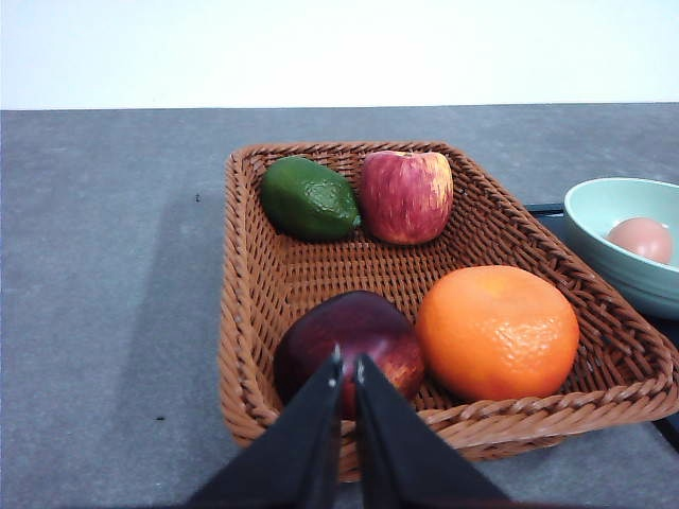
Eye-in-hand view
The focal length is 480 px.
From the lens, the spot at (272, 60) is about 0.67 m away.
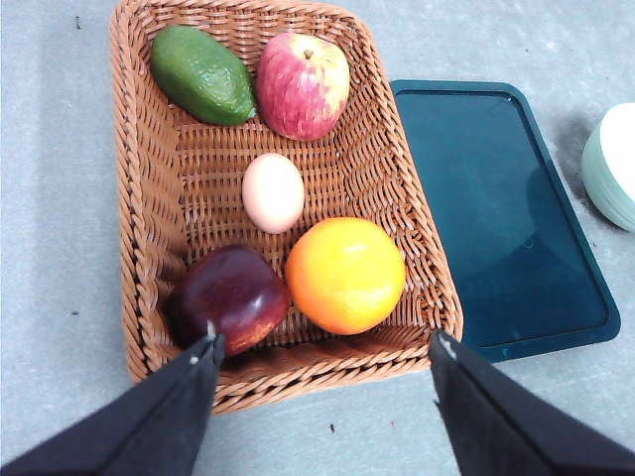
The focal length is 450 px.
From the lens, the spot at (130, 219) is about 0.26 m away.
